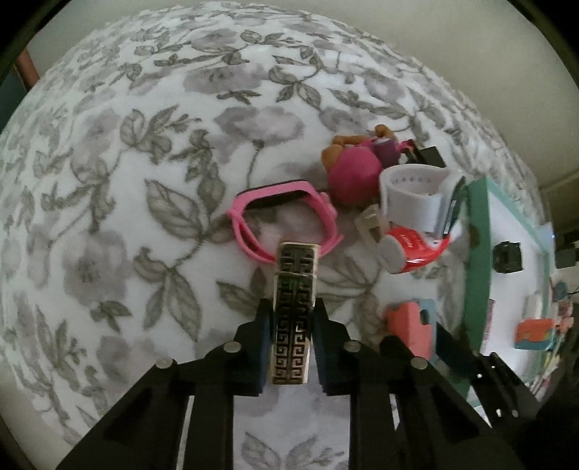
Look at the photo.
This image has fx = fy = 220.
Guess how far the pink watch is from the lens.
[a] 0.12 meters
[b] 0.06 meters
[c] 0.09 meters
[a] 0.12 meters
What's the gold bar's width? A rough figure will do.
0.02 meters
